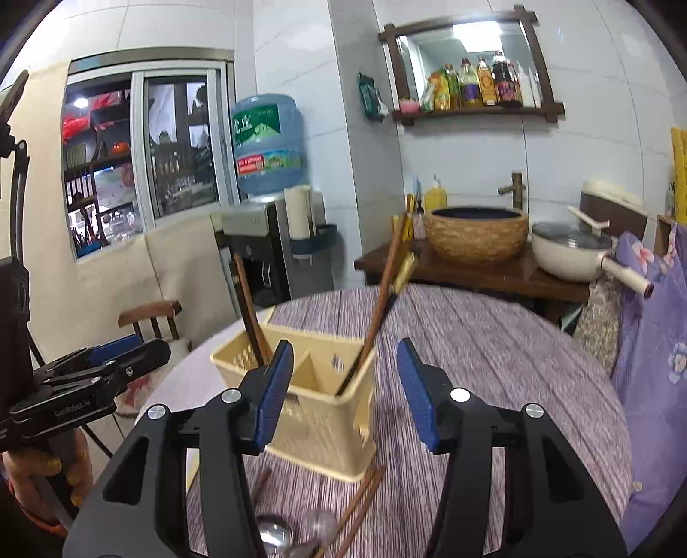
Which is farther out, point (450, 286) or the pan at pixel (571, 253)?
Point (450, 286), it's more distant.
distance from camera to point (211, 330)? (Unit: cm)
Somewhere near 101.6 cm.
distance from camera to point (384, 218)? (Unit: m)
Maybe 1.074 m.
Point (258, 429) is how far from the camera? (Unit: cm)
About 6.6 cm.
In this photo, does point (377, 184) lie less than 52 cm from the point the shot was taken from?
no
